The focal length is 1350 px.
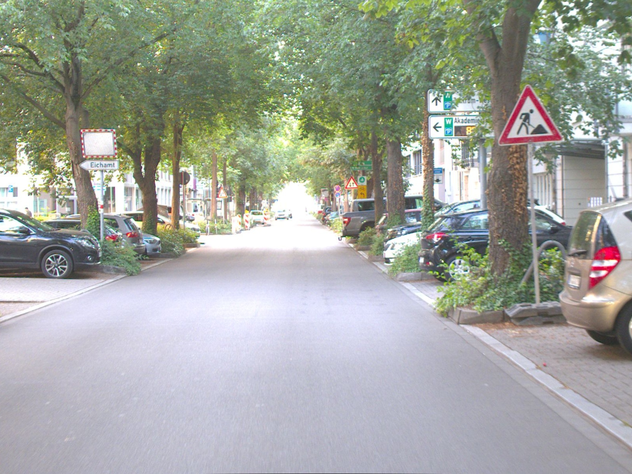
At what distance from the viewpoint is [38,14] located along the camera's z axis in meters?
29.4

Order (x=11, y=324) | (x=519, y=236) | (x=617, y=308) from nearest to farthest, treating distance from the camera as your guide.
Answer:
(x=617, y=308)
(x=519, y=236)
(x=11, y=324)

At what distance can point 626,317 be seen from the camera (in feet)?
42.6

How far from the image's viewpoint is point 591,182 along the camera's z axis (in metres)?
45.0

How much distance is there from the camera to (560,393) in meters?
11.6

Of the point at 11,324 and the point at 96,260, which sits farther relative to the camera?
the point at 96,260

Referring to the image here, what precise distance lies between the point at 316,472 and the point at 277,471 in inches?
9.2

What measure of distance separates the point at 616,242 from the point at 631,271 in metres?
0.34

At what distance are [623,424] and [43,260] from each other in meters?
24.2

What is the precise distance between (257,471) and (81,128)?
27777 mm

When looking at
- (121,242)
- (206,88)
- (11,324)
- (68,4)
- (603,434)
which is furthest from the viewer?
(206,88)

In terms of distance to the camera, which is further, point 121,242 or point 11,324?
point 121,242

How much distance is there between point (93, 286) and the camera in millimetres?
29688

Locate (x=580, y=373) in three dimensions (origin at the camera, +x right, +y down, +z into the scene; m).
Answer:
(2.50, 1.28, 12.84)

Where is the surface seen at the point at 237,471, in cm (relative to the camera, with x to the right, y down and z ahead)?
(-46, 138, 803)

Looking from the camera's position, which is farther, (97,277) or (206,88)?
(206,88)

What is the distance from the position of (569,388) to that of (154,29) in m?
27.7

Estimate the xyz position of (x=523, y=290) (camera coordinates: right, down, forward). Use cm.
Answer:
(275, 71, 1794)

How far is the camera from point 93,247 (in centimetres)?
3262

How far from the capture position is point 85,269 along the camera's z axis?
1277 inches

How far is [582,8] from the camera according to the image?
1782cm

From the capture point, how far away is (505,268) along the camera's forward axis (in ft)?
59.9

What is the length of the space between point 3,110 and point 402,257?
12.8m
